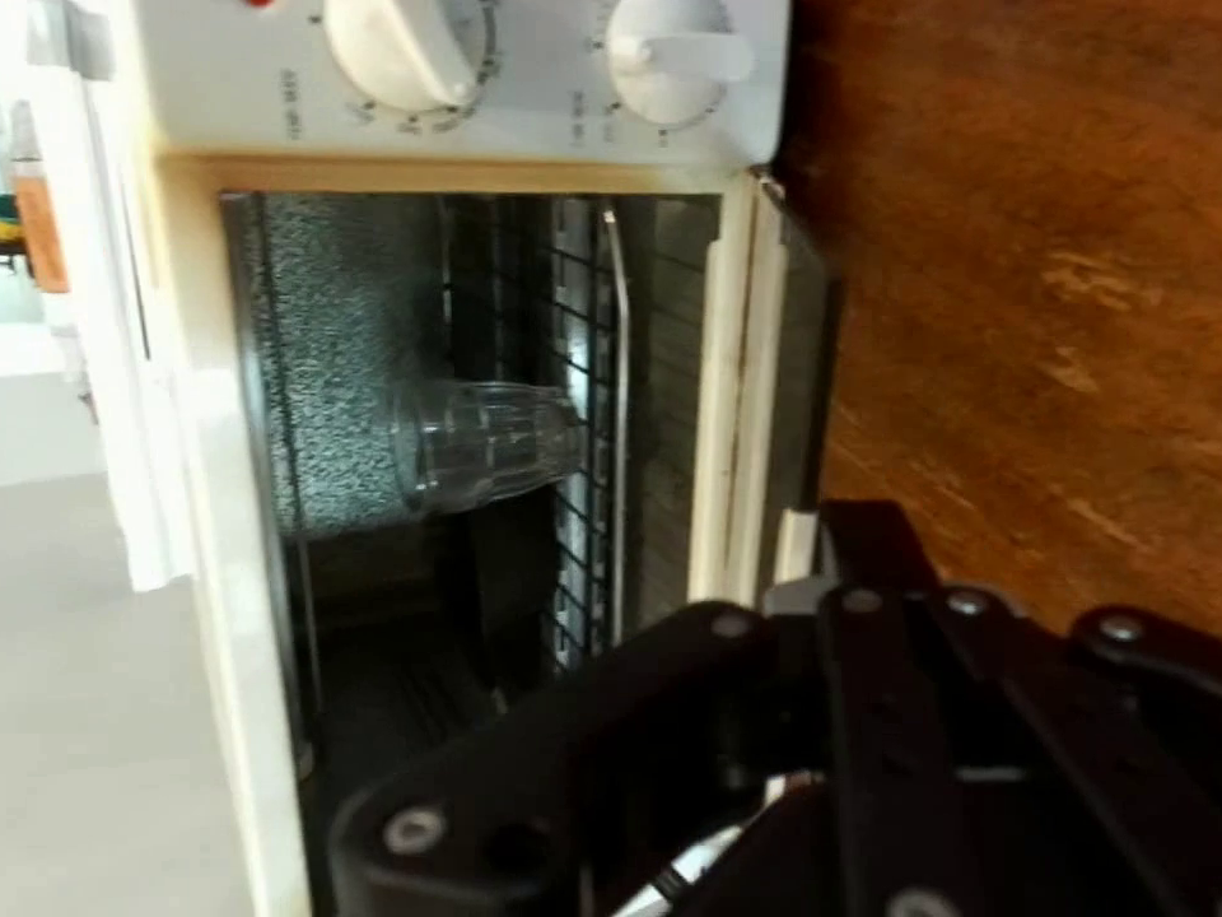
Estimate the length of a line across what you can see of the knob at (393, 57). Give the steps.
Physical size ≈ 3.1 cm
Edges: (334, 57), (466, 57)
Size in pixels = 466 - 334 = 132 px
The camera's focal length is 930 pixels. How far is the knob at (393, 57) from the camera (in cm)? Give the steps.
Distance = focal length · physical size / size in pixels = 930 · 3.1 / 132 = 21.8 cm
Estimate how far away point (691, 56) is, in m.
0.26
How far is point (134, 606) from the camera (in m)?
1.82
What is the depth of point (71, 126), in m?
1.46
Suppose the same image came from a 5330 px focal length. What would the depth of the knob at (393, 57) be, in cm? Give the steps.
Distance = focal length · physical size / size in pixels = 5330 · 3.1 / 132 = 125.2 cm
